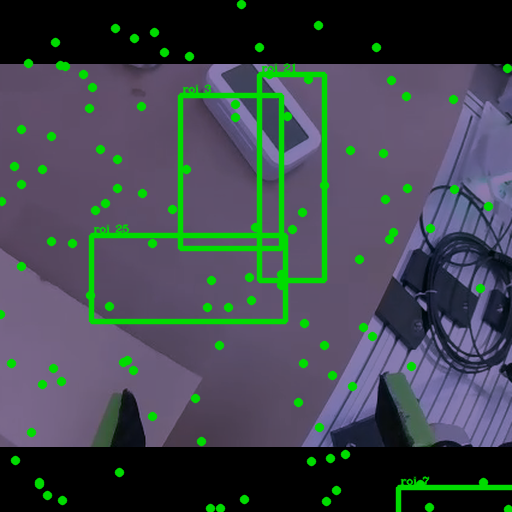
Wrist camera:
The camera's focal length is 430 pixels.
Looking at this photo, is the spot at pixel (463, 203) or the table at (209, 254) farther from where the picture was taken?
The spot at pixel (463, 203).

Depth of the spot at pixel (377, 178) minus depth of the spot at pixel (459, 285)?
-149 millimeters.

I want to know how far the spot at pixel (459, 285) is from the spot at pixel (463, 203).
140 millimeters.

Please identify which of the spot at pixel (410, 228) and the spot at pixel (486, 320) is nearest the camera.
The spot at pixel (410, 228).

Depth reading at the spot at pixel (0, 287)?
243 millimeters.

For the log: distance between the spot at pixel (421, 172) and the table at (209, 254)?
279 millimeters.

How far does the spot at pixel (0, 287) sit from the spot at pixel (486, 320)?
667 millimeters.

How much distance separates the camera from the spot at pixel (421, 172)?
492 millimeters.

